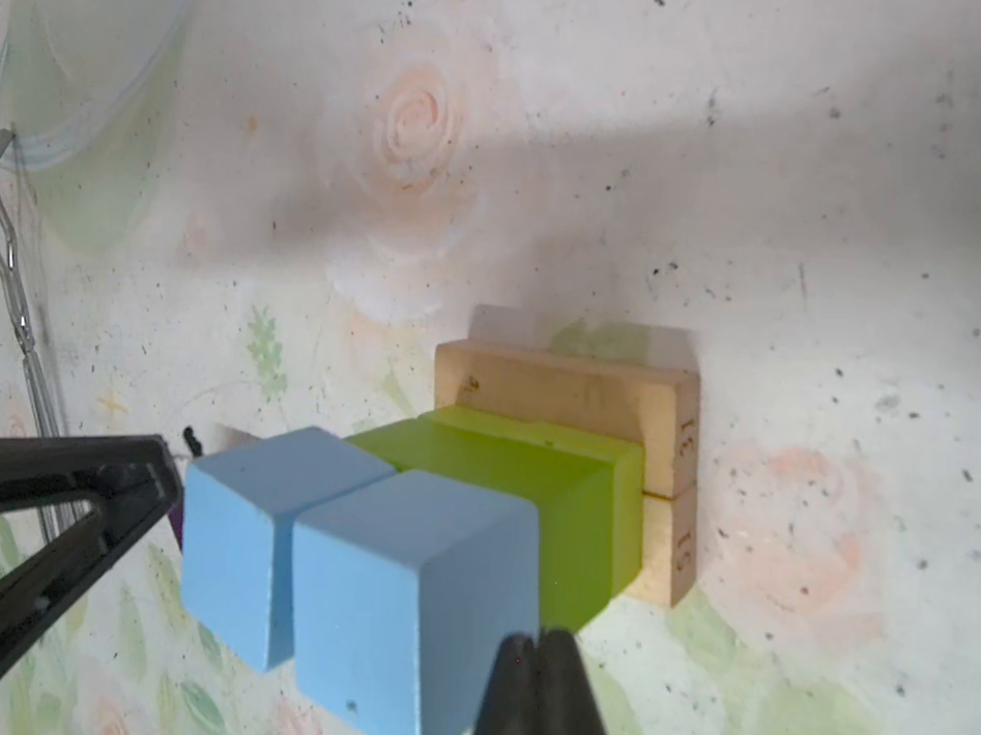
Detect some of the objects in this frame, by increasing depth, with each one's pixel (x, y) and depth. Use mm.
1. light blue cube: [242, 503]; 126 mm
2. green block: [573, 496]; 137 mm
3. green block: [626, 459]; 155 mm
4. wooden block: [658, 409]; 159 mm
5. wooden block: [668, 569]; 160 mm

